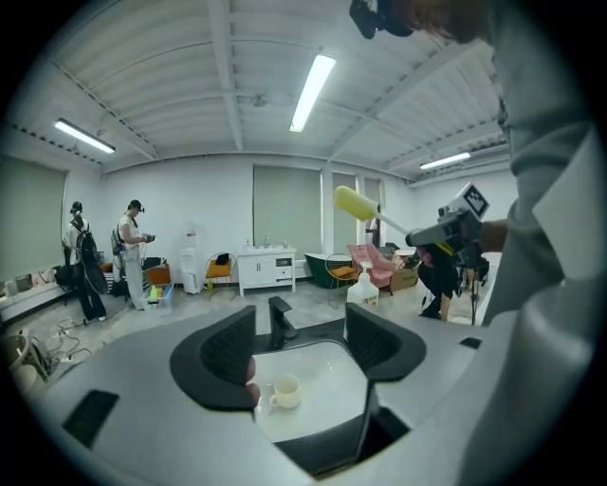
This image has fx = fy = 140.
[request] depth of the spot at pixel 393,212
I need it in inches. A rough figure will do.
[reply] 145
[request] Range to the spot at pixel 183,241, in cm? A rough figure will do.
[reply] 217
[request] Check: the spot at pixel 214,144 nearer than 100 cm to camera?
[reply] no
